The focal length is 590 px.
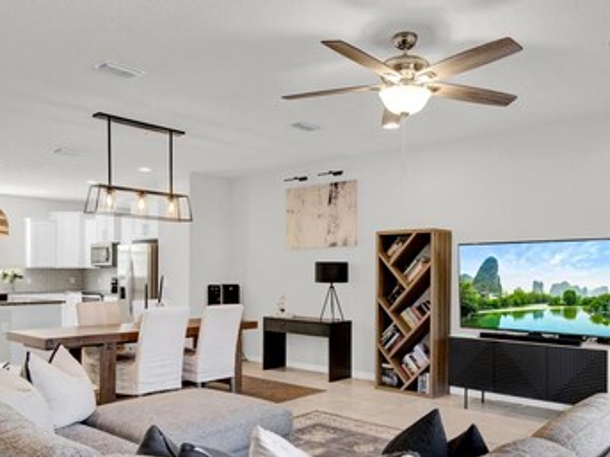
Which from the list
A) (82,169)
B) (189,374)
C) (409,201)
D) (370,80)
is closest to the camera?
(370,80)

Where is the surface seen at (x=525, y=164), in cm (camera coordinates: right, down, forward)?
(204, -58, 540)

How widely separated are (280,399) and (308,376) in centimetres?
124

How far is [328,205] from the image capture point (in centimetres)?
706

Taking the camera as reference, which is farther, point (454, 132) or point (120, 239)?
point (120, 239)

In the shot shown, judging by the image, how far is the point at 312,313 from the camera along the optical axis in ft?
23.6

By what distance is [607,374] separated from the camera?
173 inches

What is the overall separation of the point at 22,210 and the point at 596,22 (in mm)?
9613

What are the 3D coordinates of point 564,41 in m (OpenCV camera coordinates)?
(1.50, -1.07, 3.41)

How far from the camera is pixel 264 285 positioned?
309 inches

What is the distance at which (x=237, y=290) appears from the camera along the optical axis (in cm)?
803

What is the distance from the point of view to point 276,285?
767 centimetres

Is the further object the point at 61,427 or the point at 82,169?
the point at 82,169

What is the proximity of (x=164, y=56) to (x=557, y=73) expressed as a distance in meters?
2.55

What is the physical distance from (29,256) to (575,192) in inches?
334

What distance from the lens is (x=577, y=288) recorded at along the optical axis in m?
4.81

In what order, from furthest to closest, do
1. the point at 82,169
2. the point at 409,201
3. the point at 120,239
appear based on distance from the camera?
1. the point at 120,239
2. the point at 82,169
3. the point at 409,201

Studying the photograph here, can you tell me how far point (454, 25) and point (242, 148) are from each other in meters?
3.57

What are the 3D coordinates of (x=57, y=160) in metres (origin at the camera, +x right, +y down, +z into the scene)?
(-2.83, -0.76, 7.11)

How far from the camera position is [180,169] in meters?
7.70

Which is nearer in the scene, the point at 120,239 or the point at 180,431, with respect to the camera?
the point at 180,431

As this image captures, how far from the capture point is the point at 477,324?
550 cm

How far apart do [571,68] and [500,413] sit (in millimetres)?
2894
